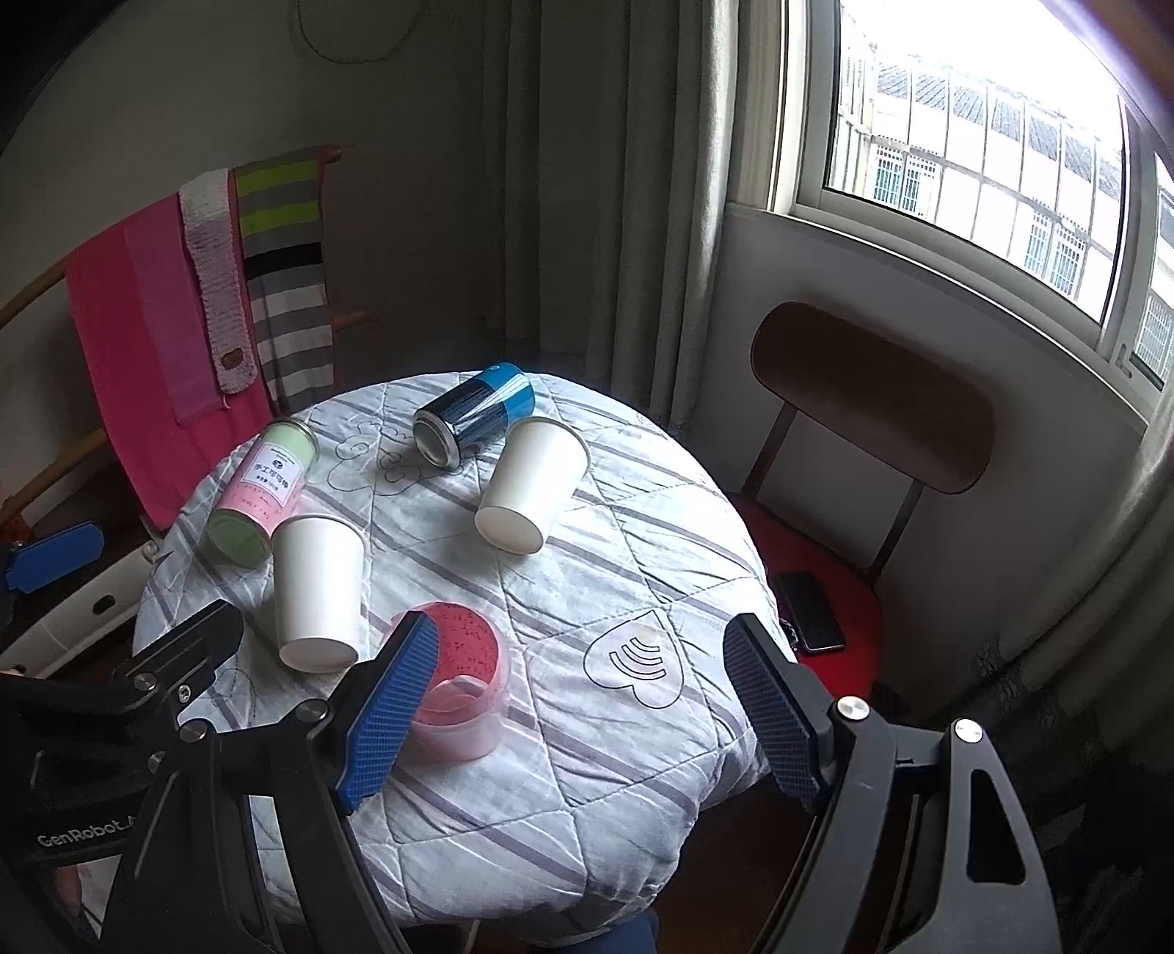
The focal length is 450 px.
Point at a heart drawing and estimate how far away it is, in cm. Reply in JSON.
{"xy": [637, 657], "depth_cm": 26.5}
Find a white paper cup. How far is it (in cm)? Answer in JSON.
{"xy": [544, 459], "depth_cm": 32.2}
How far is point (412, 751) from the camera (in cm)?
21.2
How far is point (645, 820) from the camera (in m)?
0.196
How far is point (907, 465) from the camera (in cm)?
57.1
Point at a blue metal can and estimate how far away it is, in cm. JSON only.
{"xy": [470, 415], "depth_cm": 38.1}
